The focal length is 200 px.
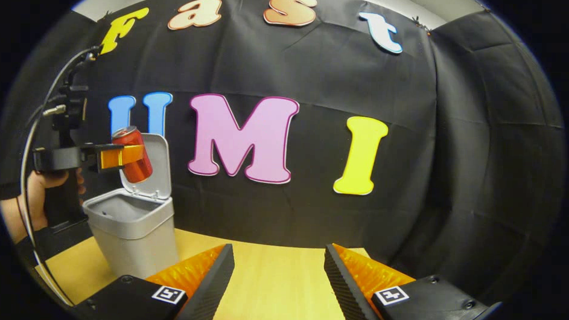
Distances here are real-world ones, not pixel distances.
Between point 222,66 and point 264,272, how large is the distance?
28.71 inches

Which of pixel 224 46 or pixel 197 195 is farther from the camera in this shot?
pixel 197 195

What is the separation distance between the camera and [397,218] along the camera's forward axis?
648 millimetres

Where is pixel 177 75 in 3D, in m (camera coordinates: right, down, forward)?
(-0.325, -0.304, 0.475)

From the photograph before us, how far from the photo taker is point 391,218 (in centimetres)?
64.6

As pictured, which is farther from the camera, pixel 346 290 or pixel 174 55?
pixel 174 55

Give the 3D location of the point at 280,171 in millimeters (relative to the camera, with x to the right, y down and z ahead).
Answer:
(-11, 40, 578)

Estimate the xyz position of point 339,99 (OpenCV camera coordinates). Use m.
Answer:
(0.163, -0.201, 0.524)

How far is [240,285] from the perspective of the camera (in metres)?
0.44

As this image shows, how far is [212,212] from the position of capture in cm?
61.3

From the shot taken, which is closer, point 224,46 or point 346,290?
point 346,290

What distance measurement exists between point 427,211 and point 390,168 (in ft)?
1.02

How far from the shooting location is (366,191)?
2.002 feet

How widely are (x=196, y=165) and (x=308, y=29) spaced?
60.4cm

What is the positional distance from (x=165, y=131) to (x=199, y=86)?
19.7 cm

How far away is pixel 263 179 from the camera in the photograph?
1.912 feet

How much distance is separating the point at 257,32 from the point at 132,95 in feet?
1.57

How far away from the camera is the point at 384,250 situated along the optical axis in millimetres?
695

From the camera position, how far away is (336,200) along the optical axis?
2.001 feet

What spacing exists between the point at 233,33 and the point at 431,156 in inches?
33.42

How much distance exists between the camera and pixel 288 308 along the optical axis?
1.194 feet
